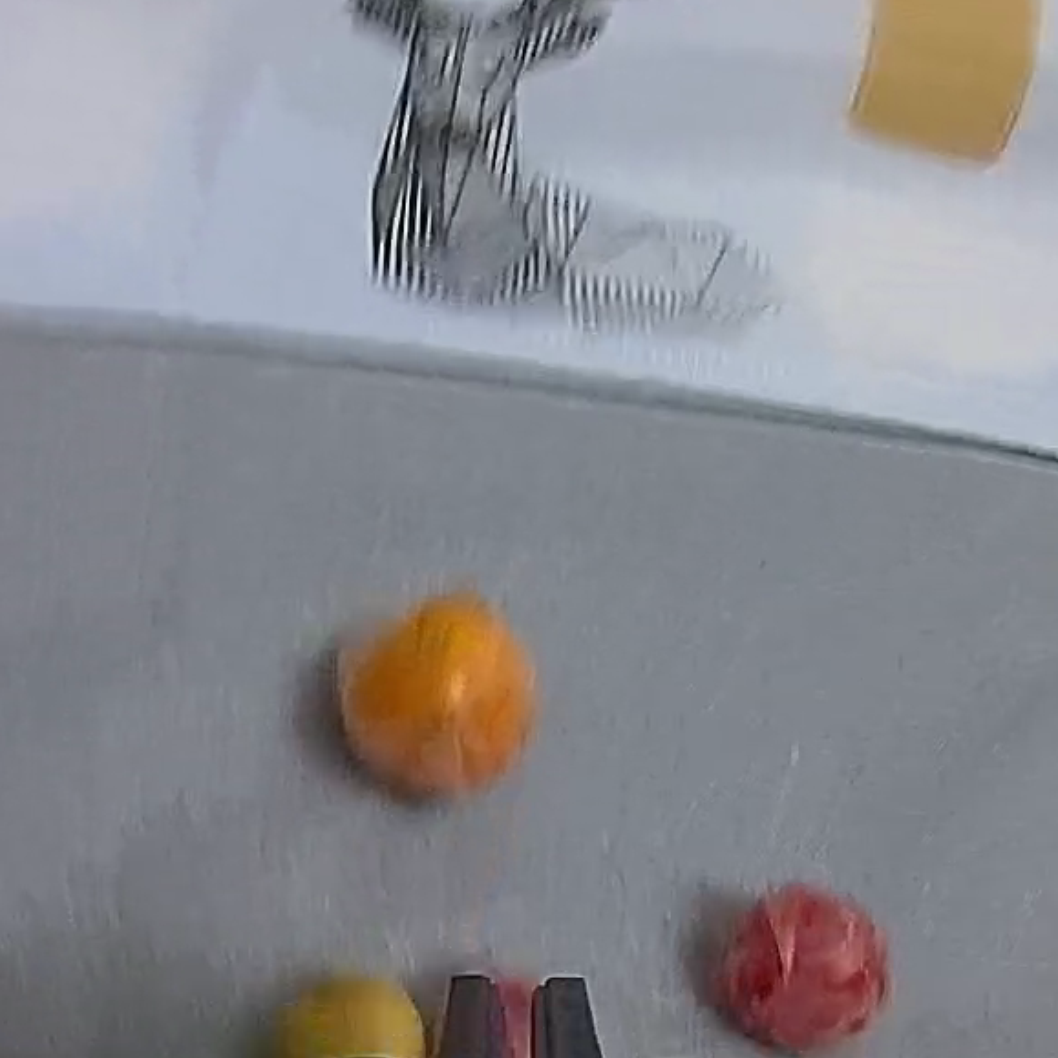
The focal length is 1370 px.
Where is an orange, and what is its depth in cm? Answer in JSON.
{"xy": [441, 689], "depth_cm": 25.5}
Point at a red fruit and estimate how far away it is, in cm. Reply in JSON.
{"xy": [806, 971], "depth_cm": 25.1}
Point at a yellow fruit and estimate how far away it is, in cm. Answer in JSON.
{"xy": [329, 1020], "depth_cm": 22.4}
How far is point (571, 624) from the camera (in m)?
0.315
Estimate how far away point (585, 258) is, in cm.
39.4
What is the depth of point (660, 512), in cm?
34.3
